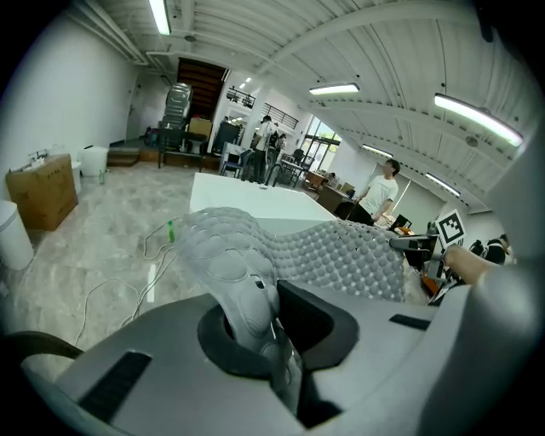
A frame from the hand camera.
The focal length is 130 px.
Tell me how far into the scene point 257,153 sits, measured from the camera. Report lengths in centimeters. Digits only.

287

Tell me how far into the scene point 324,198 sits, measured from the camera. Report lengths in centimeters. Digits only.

240

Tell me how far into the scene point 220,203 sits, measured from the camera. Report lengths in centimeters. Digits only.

80

